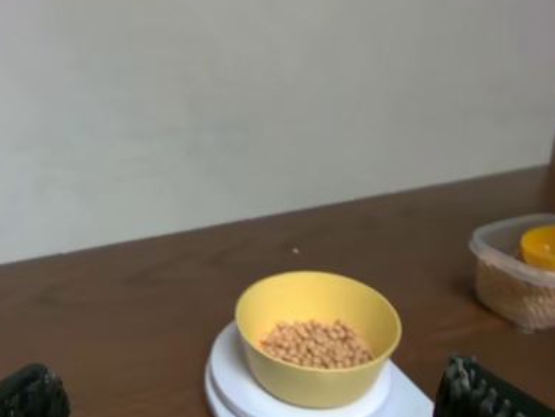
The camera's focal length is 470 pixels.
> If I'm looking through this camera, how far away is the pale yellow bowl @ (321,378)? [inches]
Roughly 11.5 inches.
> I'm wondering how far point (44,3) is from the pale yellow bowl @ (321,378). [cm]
Around 46.7 centimeters.
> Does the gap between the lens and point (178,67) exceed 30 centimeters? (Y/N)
Y
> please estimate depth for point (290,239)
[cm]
I'd say 64.9 centimeters.
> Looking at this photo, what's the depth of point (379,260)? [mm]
About 606 millimeters from the camera.
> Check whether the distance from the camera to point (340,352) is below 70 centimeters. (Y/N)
Y
